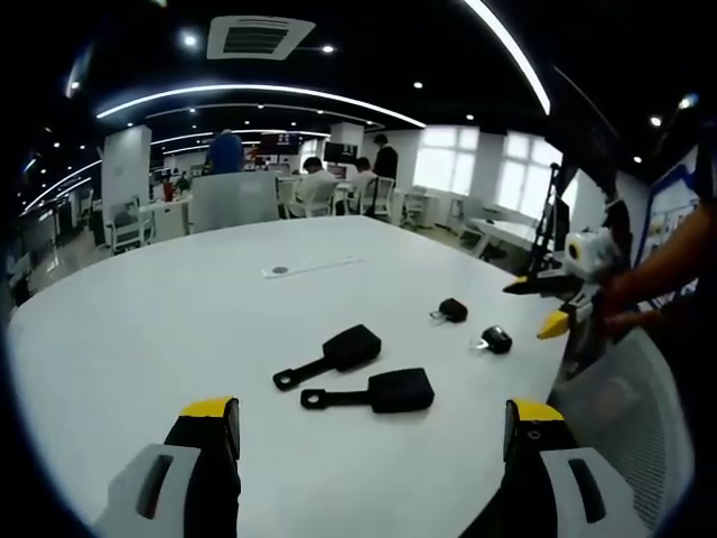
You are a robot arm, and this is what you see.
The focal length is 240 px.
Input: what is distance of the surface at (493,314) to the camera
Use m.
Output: Approximately 0.478 m
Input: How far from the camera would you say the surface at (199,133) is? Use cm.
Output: Approximately 390.2 cm
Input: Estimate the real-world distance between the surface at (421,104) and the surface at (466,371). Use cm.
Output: Approximately 512.4 cm
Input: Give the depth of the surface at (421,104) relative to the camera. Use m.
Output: Approximately 3.664 m
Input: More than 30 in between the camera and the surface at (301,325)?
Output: No
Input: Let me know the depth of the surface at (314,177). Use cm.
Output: Approximately 251.9 cm
